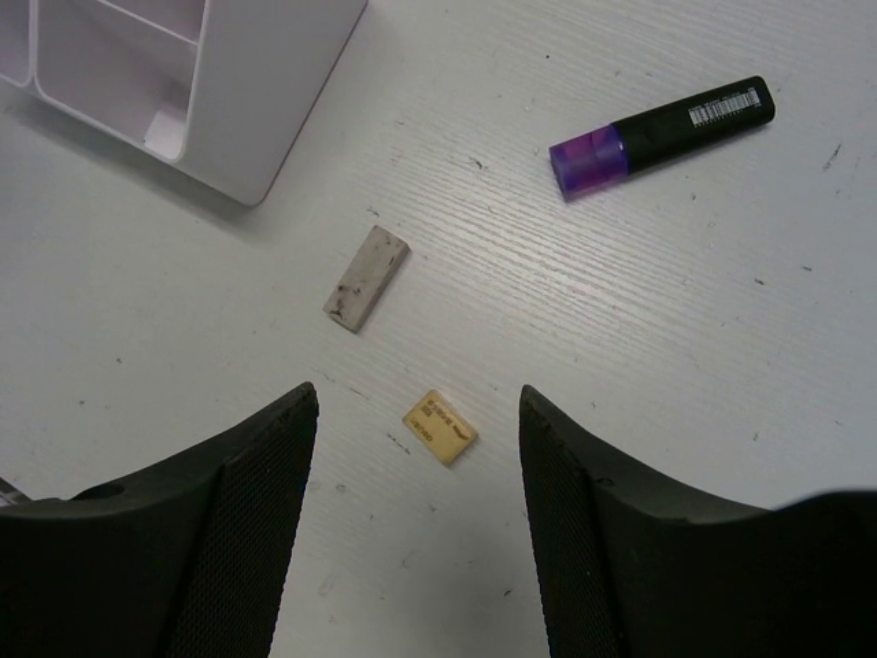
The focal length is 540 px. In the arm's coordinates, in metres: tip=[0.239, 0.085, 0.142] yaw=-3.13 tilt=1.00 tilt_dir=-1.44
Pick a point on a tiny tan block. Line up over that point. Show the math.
Tiny tan block: at (433, 418)
Where the gripper would land: (473, 395)
Gap right in the image ~ -0.019 m
Gap up in the image ~ -0.012 m
Image right, in the arm's axes = (cos(yaw), sin(yaw)) = (cos(-3.13), sin(-3.13)) = (-1.000, -0.012)
Image up, in the arm's axes = (-sin(yaw), cos(yaw)) = (0.012, -1.000)
Move = gap right * image right + gap up * image up = -0.019 * (-1.000, -0.012) + (-0.012) * (0.012, -1.000) = (0.019, 0.012) m
Goal = tip + move = (0.239, 0.085) + (0.019, 0.012) = (0.258, 0.097) m
Length of the move = sqrt(0.019**2 + 0.012**2) = 0.022 m
Lined up before moving (within 0.02 m)? 0.022 >= 0.02, so no
